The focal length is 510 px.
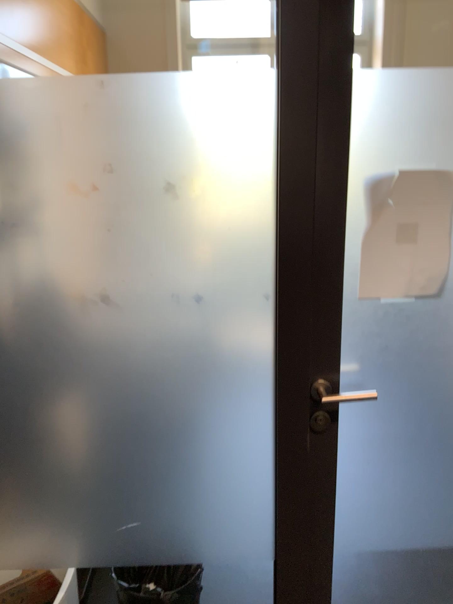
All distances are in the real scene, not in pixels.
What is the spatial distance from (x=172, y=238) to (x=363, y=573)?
1.57m

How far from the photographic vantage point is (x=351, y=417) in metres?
1.32

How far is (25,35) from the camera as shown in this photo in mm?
2639

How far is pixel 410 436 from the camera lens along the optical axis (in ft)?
4.29

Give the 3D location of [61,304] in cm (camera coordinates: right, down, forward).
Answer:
(-38, 2, 118)

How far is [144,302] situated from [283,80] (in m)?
0.57

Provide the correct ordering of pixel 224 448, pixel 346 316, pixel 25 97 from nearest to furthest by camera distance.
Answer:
pixel 25 97 → pixel 346 316 → pixel 224 448

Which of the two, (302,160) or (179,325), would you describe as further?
(179,325)

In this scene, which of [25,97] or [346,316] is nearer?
[25,97]

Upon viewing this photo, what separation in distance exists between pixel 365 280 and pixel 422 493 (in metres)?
0.61

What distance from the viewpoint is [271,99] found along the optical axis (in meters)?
1.08

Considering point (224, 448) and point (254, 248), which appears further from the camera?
point (224, 448)

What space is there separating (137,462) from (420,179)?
3.18 feet

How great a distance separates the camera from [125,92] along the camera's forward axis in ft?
3.51

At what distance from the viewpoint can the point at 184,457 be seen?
1.31m

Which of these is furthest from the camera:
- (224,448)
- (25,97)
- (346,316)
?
(224,448)

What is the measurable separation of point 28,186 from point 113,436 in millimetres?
636

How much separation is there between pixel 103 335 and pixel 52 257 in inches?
8.5

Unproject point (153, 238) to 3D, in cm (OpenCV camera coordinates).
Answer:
(-16, -13, 115)

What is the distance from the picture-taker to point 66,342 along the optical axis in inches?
47.6

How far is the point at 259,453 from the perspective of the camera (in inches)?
51.5

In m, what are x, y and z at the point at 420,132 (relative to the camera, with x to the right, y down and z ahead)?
(0.43, -0.36, 1.11)

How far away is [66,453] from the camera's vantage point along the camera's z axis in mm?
1288
